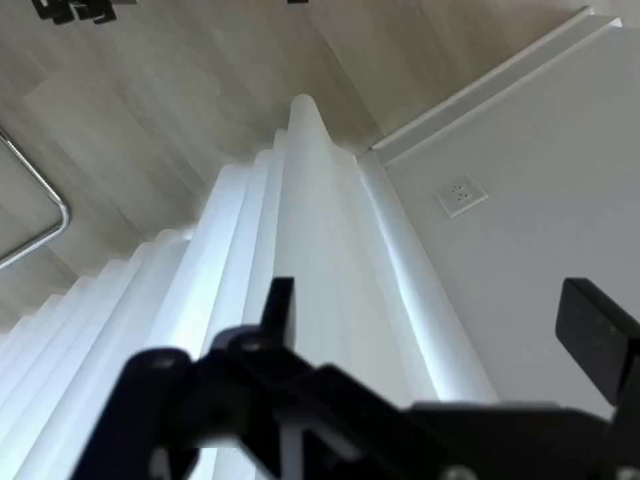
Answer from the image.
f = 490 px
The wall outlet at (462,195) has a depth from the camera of 82.4 centimetres.
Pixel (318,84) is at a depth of 116.0 centimetres.
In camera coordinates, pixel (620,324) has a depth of 12.5 centimetres.
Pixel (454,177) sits 89.5 centimetres from the camera.
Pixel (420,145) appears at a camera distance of 109.2 centimetres.
